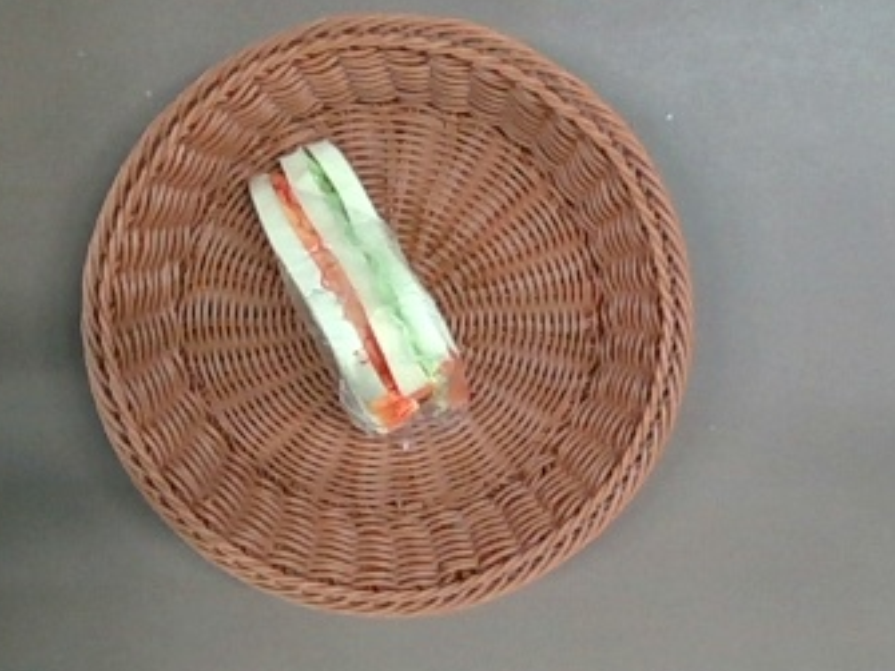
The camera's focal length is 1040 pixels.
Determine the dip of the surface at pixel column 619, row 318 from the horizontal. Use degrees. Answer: 58
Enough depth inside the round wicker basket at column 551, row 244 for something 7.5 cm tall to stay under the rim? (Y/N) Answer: N
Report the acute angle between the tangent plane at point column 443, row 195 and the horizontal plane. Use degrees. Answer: 5
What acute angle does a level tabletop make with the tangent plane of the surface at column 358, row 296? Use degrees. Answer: 40
